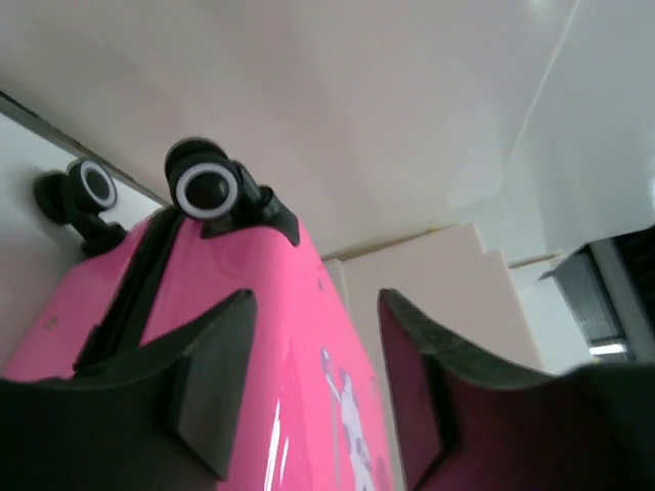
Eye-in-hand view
**is the spot at pixel <397, 348> further away than 80mm from cam
(yes/no)**
Yes.

**Work out how far the spot at pixel <360, 139> is from the spot at pixel <480, 332>. (Unit: millimeters)**
516mm.

**What is the depth value of the spot at pixel <480, 332> (millimeters)?**
840mm.

**Distance from the spot at pixel <446, 163> to the spot at pixel <434, 423> (millimeters)?**
631mm.

**Is the spot at pixel <105, 408> more than 100mm from where the picture was taken? (yes/no)**
No.

**How far does the camera sit from the spot at pixel <133, 101> (millimeters)?**
402mm.

**How long would a straight line from the spot at pixel <133, 101> to the spot at pixel <105, 408> be (millimeters)?**
423mm.

**Which one is more distant from the lens: the spot at pixel <360, 139> or the spot at pixel <446, 163>?**
The spot at pixel <446, 163>.

